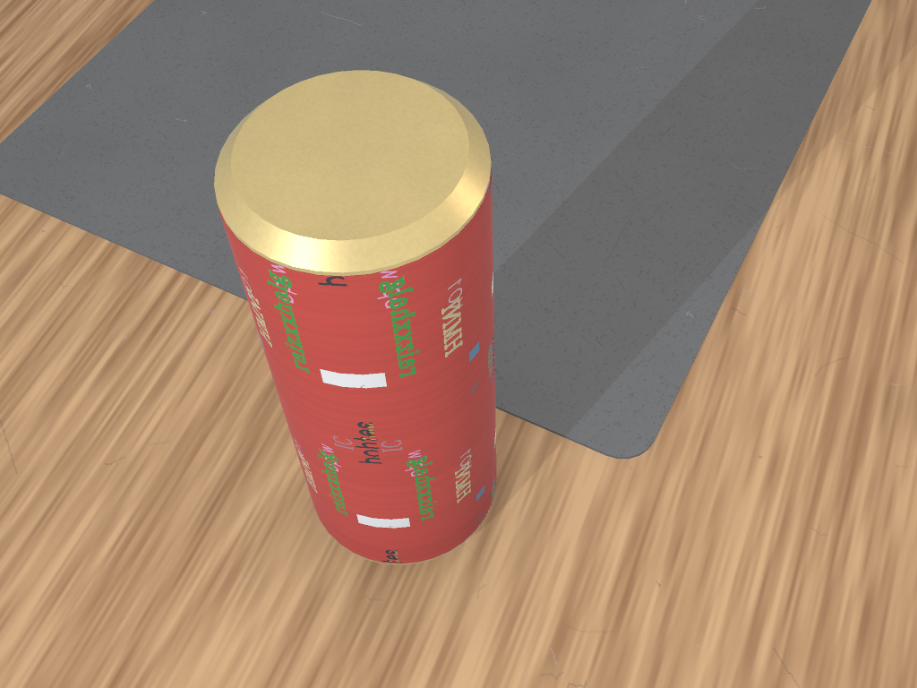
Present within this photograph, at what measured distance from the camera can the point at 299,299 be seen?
0.199 metres

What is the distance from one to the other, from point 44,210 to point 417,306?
0.746 ft

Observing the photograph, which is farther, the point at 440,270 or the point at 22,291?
the point at 22,291

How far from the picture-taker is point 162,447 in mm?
322

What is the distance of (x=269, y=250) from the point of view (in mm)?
192

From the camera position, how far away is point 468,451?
0.259m

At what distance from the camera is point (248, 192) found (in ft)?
0.645

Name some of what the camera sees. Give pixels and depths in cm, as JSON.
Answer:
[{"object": "can", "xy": [373, 301], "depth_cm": 19.7}]

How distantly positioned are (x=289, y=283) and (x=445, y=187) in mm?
33

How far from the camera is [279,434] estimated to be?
0.323m

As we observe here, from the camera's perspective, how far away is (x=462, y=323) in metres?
0.218

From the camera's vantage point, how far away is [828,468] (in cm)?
30.9

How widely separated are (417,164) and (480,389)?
2.55 inches

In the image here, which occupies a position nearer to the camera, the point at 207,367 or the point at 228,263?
the point at 207,367

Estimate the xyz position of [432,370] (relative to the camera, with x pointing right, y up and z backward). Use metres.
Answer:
(-0.005, -0.005, -0.222)

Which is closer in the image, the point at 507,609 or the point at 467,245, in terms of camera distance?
the point at 467,245

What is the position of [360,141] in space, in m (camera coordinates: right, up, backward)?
(-0.019, 0.038, -0.203)

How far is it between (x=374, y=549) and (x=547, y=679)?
0.056 meters
